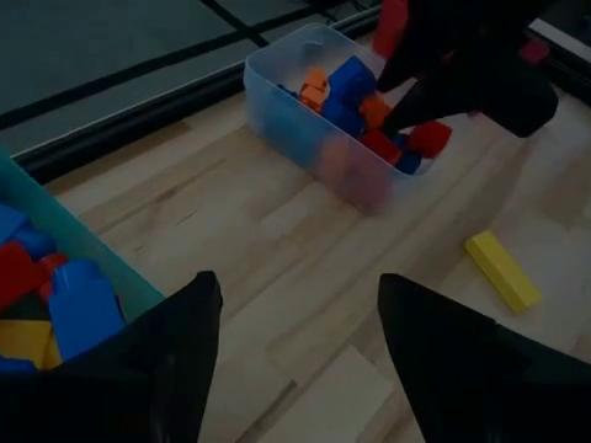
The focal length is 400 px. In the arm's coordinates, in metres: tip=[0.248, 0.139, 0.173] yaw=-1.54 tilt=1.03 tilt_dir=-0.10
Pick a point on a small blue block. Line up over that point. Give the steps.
Small blue block: at (84, 307)
Going straight down, the gripper lands at: (226, 429)
Offset right in the image ~ -0.084 m
Offset up in the image ~ 0.041 m
Image right, in the arm's axes = (cos(yaw), sin(yaw)) = (cos(-1.54), sin(-1.54)) = (0.031, -1.000)
Image up, in the arm's axes = (-sin(yaw), cos(yaw)) = (1.000, 0.031)
Move = offset right * image right + offset up * image up = -0.084 * (0.031, -1.000) + 0.041 * (1.000, 0.031) = (0.038, 0.085) m
New position = tip + move = (0.248, 0.139) + (0.038, 0.085) = (0.286, 0.224) m
Length of the move = sqrt(0.038**2 + 0.085**2) = 0.093 m
Already lined up (within 0.02 m)? 0.093 >= 0.02, so no
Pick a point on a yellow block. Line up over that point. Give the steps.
Yellow block: at (518, 293)
Going straight down, the gripper lands at: (226, 429)
Offset right in the image ~ 0.234 m
Offset up in the image ~ 0.106 m
Image right, in the arm's axes = (cos(yaw), sin(yaw)) = (cos(-1.54), sin(-1.54)) = (0.031, -1.000)
Image up, in the arm's axes = (-sin(yaw), cos(yaw)) = (1.000, 0.031)
Move = offset right * image right + offset up * image up = 0.234 * (0.031, -1.000) + 0.106 * (1.000, 0.031) = (0.113, -0.231) m
New position = tip + move = (0.248, 0.139) + (0.113, -0.231) = (0.361, -0.092) m
Length of the move = sqrt(0.113**2 + (-0.231)**2) = 0.257 m
Already lined up (within 0.02 m)? 0.257 >= 0.02, so no
